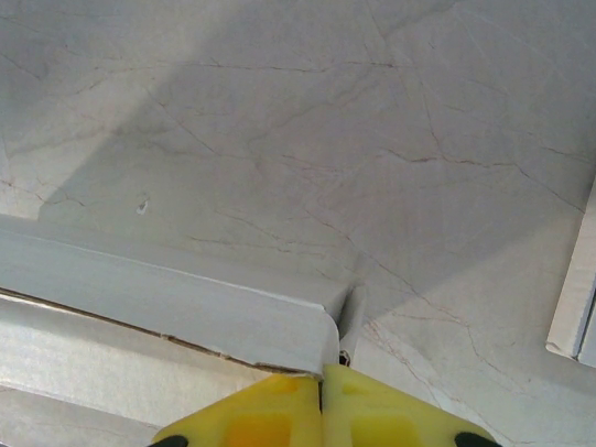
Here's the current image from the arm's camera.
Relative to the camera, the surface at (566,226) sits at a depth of 21.2 cm.
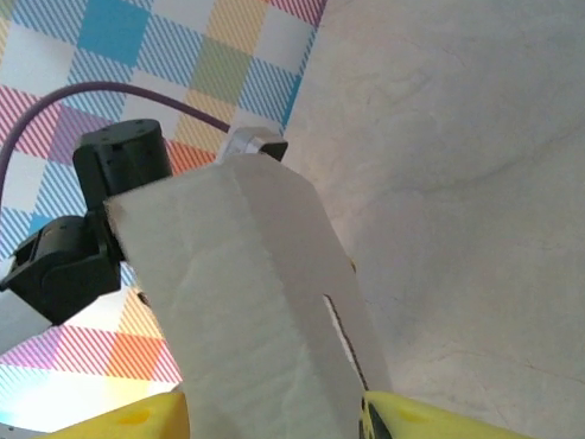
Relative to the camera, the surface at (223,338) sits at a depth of 10.9 cm.
